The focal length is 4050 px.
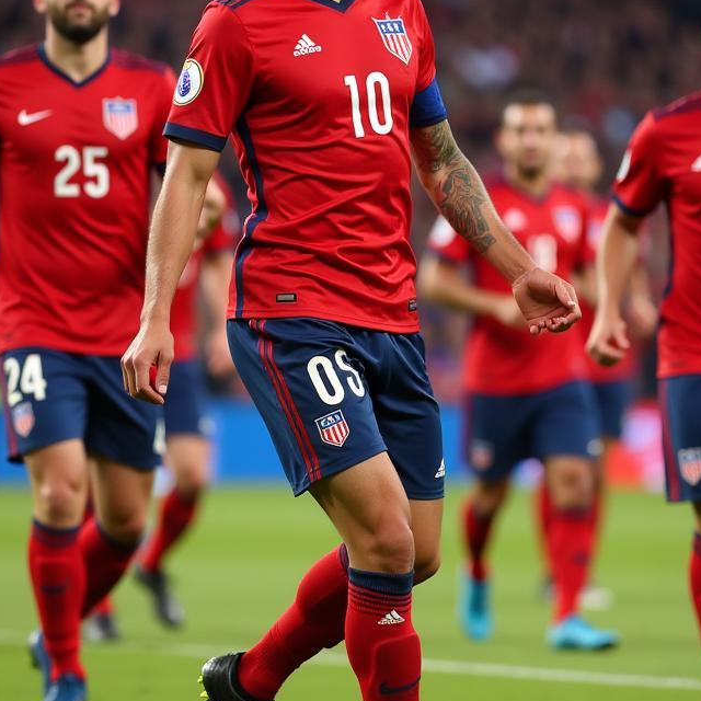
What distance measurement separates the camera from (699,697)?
582 inches

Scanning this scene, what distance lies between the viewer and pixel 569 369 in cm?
1946

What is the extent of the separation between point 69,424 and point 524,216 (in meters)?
6.94

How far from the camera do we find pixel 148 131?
14.4 m

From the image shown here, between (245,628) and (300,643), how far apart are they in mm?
9209

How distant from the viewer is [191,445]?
19.9m

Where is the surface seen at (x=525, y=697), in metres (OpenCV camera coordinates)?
(0.64, 1.28, 14.95)

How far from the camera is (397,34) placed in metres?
10.4

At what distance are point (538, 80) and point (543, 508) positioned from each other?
1466 inches

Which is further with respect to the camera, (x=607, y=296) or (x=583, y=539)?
(x=583, y=539)

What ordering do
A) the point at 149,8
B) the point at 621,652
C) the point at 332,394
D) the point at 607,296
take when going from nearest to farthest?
the point at 332,394 < the point at 607,296 < the point at 621,652 < the point at 149,8

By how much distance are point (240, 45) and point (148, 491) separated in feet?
15.3

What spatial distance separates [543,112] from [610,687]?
16.8 ft

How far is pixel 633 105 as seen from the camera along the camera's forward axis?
5778cm

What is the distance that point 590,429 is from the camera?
761 inches

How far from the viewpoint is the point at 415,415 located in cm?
1022

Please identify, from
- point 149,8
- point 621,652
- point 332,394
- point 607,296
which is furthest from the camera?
point 149,8

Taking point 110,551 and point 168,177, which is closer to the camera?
point 168,177

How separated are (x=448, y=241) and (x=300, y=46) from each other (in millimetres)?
9778

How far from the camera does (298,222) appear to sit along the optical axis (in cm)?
1005

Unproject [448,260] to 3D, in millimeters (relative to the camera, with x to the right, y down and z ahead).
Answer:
(483, -445, 19962)

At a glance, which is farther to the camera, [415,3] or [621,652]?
[621,652]

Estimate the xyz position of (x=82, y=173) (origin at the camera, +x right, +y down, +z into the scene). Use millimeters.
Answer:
(-938, -619, 14197)
